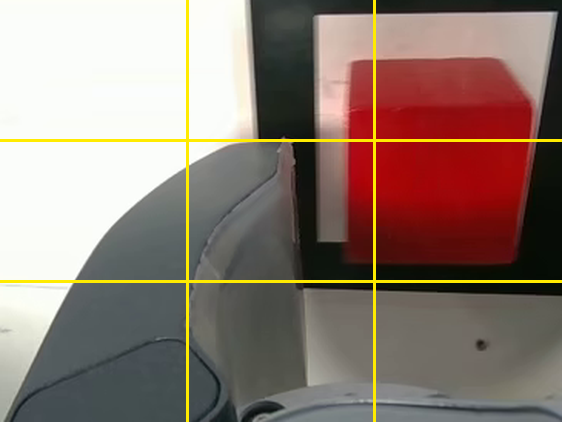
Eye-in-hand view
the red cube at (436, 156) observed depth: 13.2 cm.
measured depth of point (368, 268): 19.4 cm.
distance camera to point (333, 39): 16.1 cm.
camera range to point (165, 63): 16.9 cm.
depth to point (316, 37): 16.1 cm.
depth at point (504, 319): 19.8 cm.
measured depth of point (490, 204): 13.6 cm.
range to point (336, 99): 16.9 cm.
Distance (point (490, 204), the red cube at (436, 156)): 1.7 cm.
